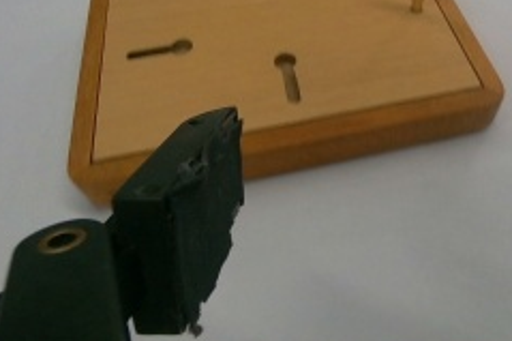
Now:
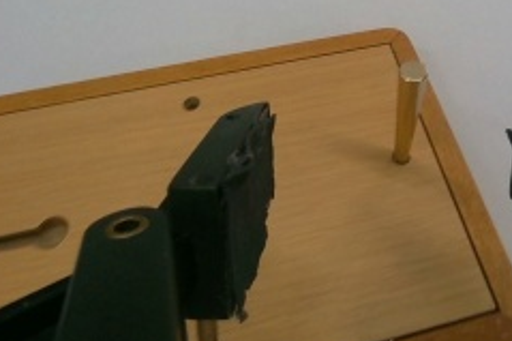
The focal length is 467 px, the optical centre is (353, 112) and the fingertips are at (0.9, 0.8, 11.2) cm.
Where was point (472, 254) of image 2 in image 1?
[465, 58]
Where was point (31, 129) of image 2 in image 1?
out of view
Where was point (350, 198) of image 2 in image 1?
[381, 30]
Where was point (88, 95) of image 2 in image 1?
out of view
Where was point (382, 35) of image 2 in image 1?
out of view
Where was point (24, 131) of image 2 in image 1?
out of view
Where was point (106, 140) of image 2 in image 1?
out of view
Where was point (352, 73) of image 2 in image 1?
out of view
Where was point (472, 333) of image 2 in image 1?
[466, 99]
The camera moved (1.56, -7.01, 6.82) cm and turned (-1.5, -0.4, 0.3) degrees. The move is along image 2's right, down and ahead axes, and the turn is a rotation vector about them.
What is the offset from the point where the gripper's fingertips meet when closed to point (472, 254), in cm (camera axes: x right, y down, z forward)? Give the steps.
Match in image 1: (465, 58)
Lens distortion: small
With the camera's turn undone = (465, 58) rotated by (1.5, 0.4, -0.3) degrees = (469, 45)
Shift in y = 45 − 254 = -209 px
Pixels from centre = 45 − 112 = -67 px
Depth = (focal length × move down − pixels from centre × move ahead) / shift = (467 × (-7.01) − (-67) × 6.82) / (-209) = (-3273.67 − (-456.94)) / (-209) = -2816.73 / (-209) = 13.5 cm
Right of the camera = (x − centre x) × depth / focal length = (472 − 353) × 13.5 / 467 = 3.4 cm
Down from the camera = (y − centre y) × depth / focal length = (254 − 112) × 13.5 / 467 = 4.1 cm
Offset = (right, down, depth) − fingertips = (3.4, 4.1, 13.5) − (0.9, 0.8, 11.2) = (2.5, 3.3, 2.3) cm
Is that point where the fingertips would close? no
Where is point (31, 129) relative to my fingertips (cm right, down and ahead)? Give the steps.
Match in image 1: out of view, so can't triangulate
Depth ≈ 16.0 cm
Right of the camera ≈ -11.2 cm
Down from the camera ≈ 0.6 cm
Offset = (right, down, depth) − fingertips = (-11.2, 0.6, 16.0) − (0.9, 0.8, 11.2) = (-12.1, -0.2, 4.8) cm
Is that point where the fingertips would close? no
